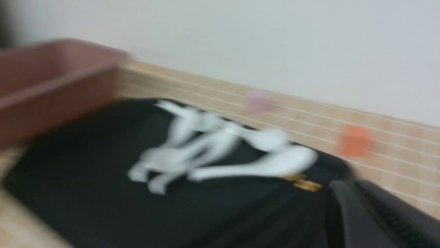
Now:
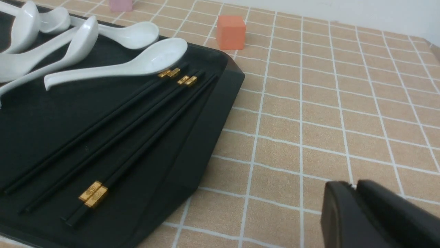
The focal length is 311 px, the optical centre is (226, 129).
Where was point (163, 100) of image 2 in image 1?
[287, 205]
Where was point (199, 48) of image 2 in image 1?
[321, 154]
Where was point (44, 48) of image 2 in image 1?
[196, 147]
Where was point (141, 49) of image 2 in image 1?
[269, 151]
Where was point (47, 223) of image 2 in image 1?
out of view
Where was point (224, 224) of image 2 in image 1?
out of view
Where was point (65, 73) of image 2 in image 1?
[210, 170]
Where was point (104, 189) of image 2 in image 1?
out of view
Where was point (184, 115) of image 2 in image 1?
[305, 223]
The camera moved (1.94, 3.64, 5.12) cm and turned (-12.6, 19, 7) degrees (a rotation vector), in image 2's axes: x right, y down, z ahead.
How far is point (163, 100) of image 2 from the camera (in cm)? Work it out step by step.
Same point in image 1: (287, 205)
Lens distortion: small
With the camera's turn undone = (287, 205) rotated by (12.6, -19, -7) degrees = (187, 133)
Shift in y = 133 - 100 = 33 px
Pixels from centre = 133 - 129 = 4 px
Depth = (focal length * move down - pixels from centre * move ahead) / shift = (311 * 3.64 - 4 * 5.12) / 33 = (1132.04 - 20.48) / 33 = 1111.56 / 33 = 33.7 cm
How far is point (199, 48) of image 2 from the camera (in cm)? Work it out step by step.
Same point in image 1: (321, 154)
Lens distortion: small
With the camera's turn undone = (321, 154) rotated by (12.6, -19, -7) degrees = (213, 80)
Shift in y = 80 - 48 = 32 px
Pixels from centre = 80 - 129 = -49 px
Depth = (focal length * move down - pixels from centre * move ahead) / shift = (311 * 3.64 - (-49) * 5.12) / 32 = (1132.04 - (-250.88)) / 32 = 1382.92 / 32 = 43.2 cm
